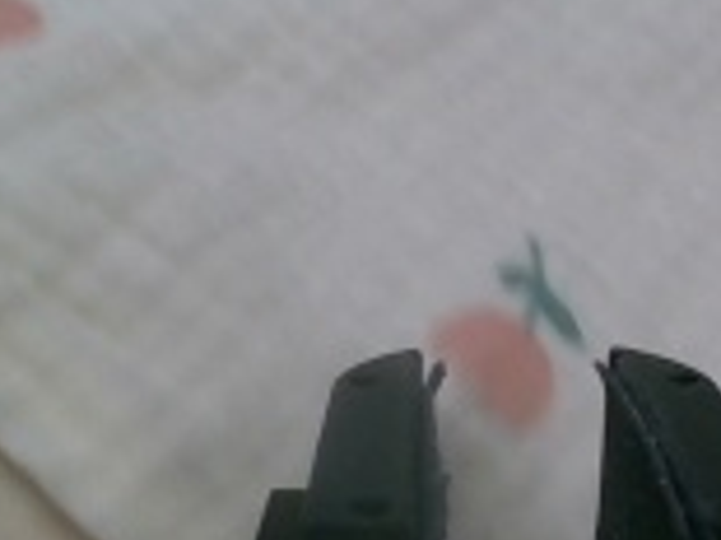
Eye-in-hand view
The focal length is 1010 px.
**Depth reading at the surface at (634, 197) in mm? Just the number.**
160

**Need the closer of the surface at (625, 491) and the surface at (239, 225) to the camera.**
surface at (625, 491)

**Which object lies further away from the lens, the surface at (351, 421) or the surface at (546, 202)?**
surface at (546, 202)

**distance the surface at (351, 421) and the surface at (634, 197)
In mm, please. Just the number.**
89

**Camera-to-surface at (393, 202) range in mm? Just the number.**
153

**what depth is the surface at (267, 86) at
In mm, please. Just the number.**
165

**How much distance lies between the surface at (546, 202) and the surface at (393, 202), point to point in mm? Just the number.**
24

